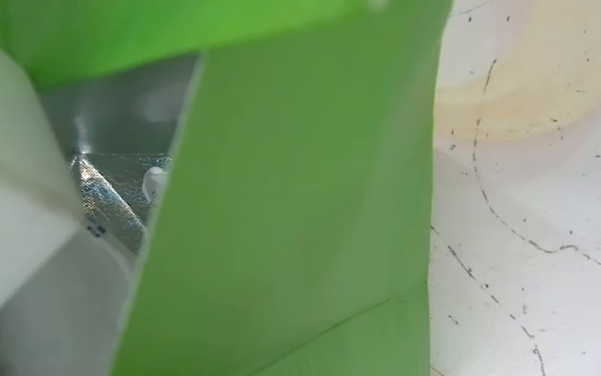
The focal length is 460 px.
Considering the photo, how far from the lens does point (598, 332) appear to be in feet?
0.781

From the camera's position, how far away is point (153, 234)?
0.172 ft

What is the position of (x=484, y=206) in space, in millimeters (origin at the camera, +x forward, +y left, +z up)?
(262, -102, -10)

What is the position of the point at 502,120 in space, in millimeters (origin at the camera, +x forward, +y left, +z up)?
(265, -113, 35)

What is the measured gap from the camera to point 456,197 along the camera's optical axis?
26.6 cm

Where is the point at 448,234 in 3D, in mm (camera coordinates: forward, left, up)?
(265, -84, -25)

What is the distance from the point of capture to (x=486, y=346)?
0.251 meters

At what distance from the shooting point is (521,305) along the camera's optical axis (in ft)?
0.819

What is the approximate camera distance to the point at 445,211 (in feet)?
0.875

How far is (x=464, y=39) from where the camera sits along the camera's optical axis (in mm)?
277

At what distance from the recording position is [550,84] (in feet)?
0.858

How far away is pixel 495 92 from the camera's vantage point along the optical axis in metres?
0.269
